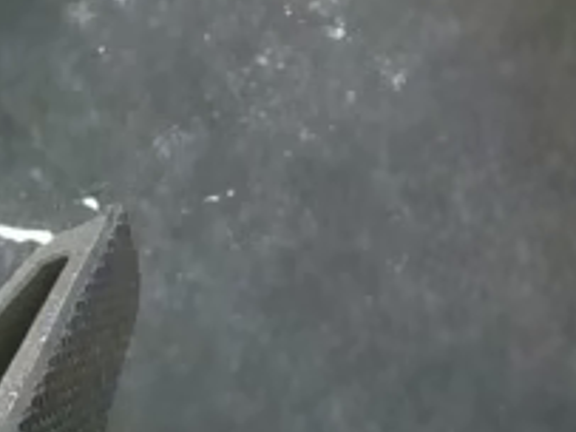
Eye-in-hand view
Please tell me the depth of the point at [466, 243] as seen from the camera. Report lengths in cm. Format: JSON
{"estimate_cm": 28.9}
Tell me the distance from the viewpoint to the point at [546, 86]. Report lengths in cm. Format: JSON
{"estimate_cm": 30.9}
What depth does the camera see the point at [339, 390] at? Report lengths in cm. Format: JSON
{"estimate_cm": 27.6}
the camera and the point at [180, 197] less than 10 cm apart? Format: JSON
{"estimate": false}
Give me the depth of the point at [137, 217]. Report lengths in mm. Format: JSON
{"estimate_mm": 321}
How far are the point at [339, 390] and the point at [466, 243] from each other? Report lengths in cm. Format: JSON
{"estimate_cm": 6.2}
